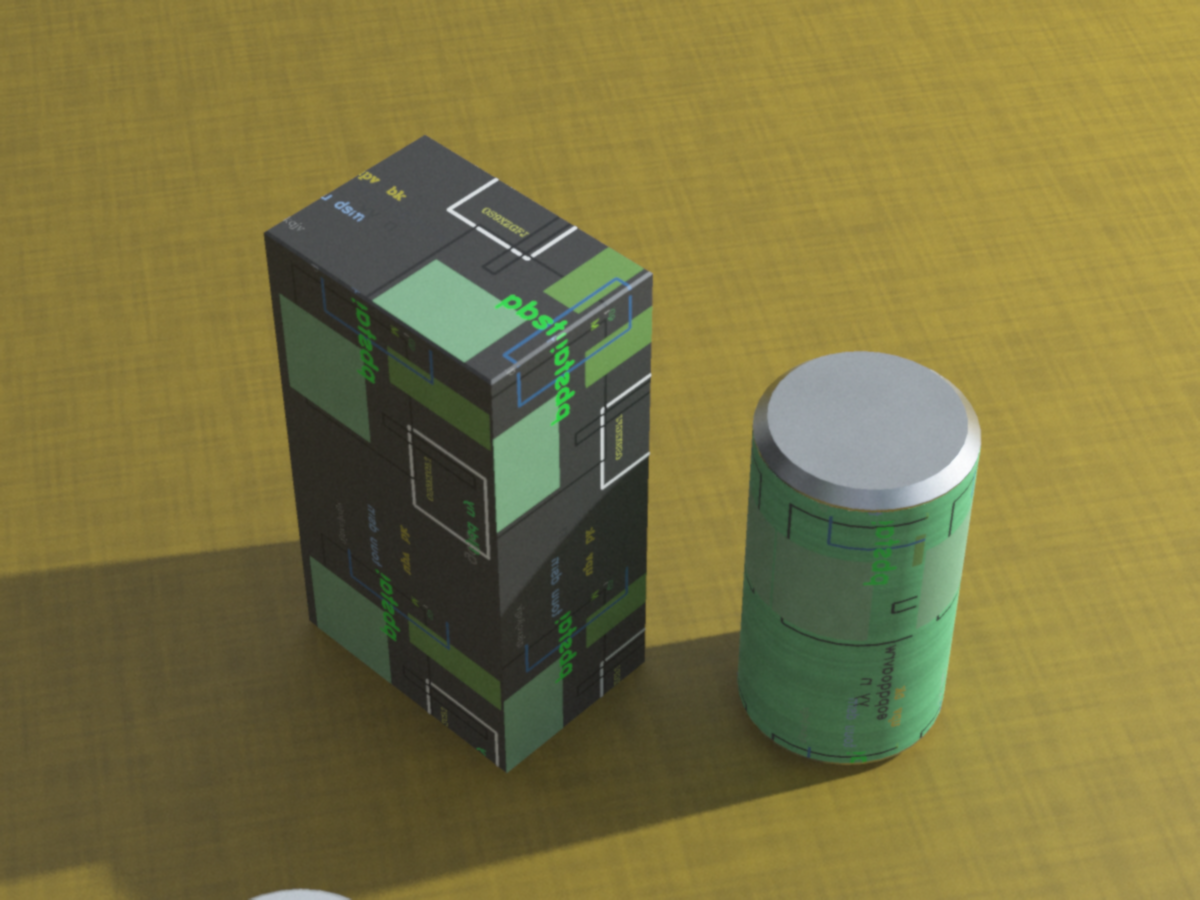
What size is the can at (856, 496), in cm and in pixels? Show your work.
Physical span ~ 13.3 cm
Opposite edges: (818, 761), (878, 353)
Span in pixels = sqrt((878 - 818)**2 + (761 - 353)**2) = 412 px
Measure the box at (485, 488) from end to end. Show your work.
Physical span ~ 19.4 cm
Opposite edges: (445, 147), (518, 763)
Span in pixels = sqrt((518 - 445)**2 + (763 - 147)**2) = 620 px
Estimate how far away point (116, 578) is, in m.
0.850
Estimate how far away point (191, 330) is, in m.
0.940
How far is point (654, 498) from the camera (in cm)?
87.7
